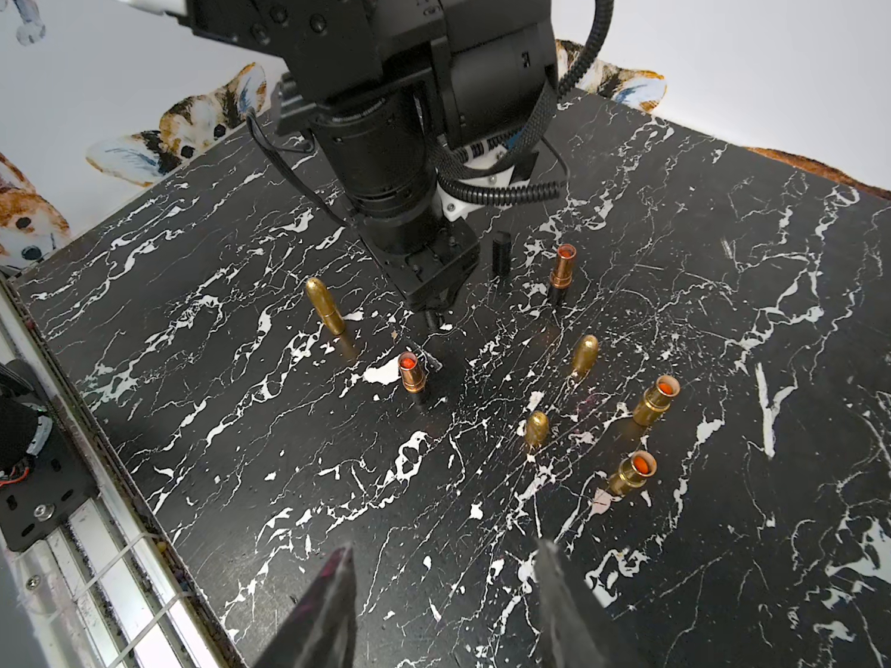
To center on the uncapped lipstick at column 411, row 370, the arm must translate left.
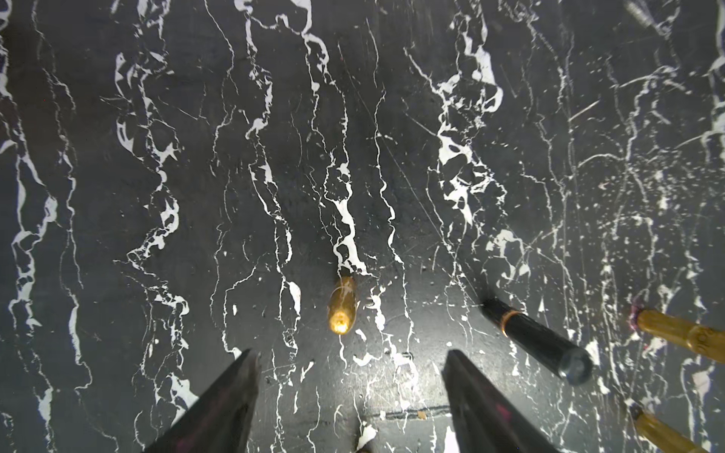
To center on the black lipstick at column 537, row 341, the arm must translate right.
